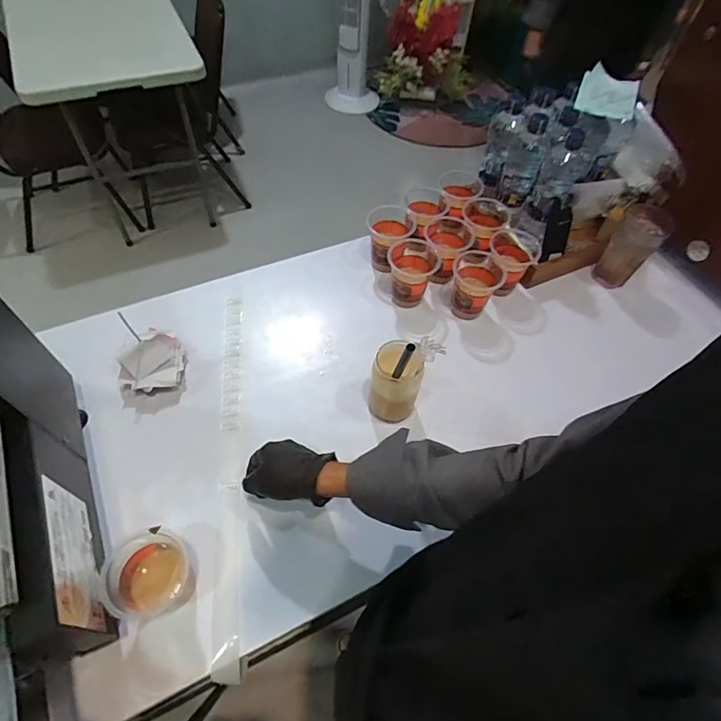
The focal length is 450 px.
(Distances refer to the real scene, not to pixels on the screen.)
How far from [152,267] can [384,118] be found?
1.534 m

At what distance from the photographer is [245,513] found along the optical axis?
0.623 m

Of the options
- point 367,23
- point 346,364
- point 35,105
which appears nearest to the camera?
point 346,364

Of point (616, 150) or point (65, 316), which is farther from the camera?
point (65, 316)

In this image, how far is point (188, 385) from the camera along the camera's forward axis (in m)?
0.734

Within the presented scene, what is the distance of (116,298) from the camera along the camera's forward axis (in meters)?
2.190

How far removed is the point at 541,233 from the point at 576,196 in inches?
3.52

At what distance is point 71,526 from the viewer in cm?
48.9

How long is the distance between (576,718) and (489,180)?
86.3cm

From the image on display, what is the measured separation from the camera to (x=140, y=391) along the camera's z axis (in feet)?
2.326

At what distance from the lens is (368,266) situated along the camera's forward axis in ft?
2.901

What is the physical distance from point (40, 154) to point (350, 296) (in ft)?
5.681

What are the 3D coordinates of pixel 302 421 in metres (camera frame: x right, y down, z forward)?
(-0.092, 0.097, 0.725)

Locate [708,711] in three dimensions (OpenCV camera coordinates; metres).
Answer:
(0.134, 0.136, 0.172)

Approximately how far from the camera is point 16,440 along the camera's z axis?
18.12 inches

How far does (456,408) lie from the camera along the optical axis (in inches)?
29.13

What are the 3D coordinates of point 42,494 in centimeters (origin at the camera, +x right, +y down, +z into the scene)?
(-32.0, 13.5, 45.5)

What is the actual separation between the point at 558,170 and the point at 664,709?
0.804m

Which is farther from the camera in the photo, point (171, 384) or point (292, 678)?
point (292, 678)

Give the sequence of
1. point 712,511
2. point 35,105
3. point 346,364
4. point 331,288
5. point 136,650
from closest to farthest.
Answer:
point 712,511
point 136,650
point 346,364
point 331,288
point 35,105

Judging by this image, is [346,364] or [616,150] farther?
[616,150]

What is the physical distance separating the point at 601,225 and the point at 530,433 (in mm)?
493

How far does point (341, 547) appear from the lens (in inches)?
24.04
